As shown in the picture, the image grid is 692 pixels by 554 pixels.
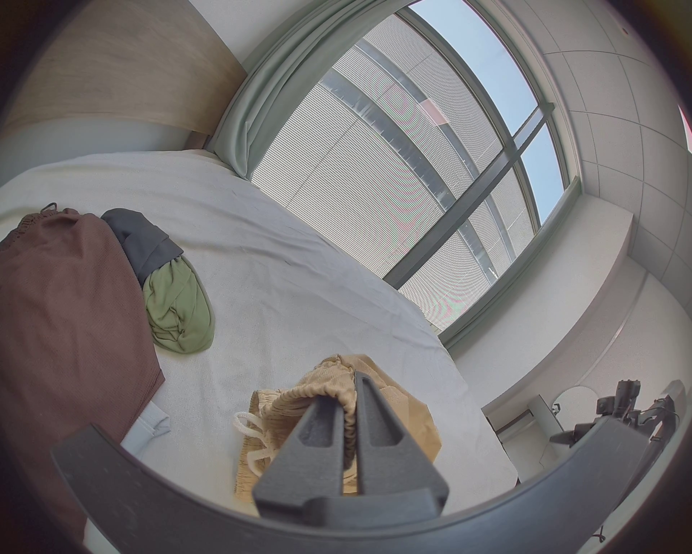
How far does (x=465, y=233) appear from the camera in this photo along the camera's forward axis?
1.377m

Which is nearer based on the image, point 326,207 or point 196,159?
point 196,159

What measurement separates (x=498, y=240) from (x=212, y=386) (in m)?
2.165

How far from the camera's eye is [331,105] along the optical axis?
2.777ft

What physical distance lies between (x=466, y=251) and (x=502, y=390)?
1357 millimetres

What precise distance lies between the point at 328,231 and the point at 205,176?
842 mm

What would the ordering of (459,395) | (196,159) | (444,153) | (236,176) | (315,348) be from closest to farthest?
1. (315,348)
2. (196,159)
3. (459,395)
4. (236,176)
5. (444,153)

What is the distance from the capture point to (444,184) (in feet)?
4.098

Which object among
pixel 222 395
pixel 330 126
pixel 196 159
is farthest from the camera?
pixel 330 126

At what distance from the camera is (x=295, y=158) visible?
3.208 feet

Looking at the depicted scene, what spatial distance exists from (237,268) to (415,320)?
3.638 ft

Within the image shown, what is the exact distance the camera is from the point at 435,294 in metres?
1.643

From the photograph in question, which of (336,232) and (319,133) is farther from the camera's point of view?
(336,232)

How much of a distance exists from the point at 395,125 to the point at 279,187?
84.3 centimetres

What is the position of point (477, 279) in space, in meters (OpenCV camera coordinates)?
(1.340, 0.019, 1.656)

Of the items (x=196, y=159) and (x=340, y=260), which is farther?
(x=340, y=260)

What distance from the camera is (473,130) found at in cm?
103.5

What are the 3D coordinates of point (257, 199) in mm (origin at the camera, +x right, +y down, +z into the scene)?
(-416, -369, 796)

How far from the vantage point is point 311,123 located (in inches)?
34.76

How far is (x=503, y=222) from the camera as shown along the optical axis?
4.589 ft

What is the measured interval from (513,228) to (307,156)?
1.988 metres

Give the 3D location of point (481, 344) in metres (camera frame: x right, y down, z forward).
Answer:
(1.404, 0.692, 1.608)

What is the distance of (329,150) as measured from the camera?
3.270 feet
